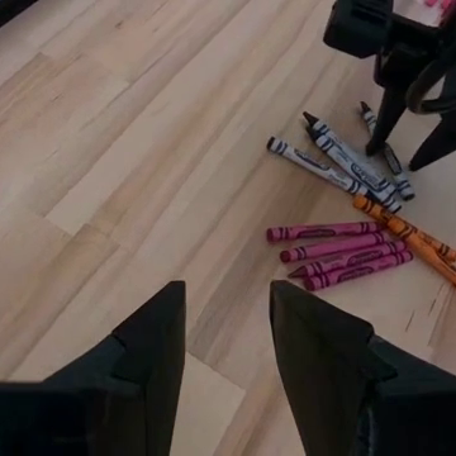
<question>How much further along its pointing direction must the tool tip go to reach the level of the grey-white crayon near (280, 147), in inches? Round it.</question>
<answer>8 inches</answer>
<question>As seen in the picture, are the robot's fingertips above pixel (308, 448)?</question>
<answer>Yes</answer>
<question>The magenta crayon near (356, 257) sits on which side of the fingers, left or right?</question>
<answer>Right</answer>
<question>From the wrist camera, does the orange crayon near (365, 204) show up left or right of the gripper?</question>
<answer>Right</answer>
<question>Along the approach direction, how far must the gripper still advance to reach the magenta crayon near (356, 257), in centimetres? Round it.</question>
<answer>16 centimetres</answer>
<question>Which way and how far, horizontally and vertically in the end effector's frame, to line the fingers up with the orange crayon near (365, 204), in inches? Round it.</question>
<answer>4 inches right and 1 inch down</answer>
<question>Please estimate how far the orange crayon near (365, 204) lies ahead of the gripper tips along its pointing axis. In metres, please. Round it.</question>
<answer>0.19 metres</answer>
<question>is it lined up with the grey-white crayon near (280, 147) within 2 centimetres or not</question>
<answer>No</answer>
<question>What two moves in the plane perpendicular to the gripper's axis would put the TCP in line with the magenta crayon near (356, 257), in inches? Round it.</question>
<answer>4 inches right and 2 inches down</answer>
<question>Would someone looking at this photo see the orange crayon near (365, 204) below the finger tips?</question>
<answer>No</answer>
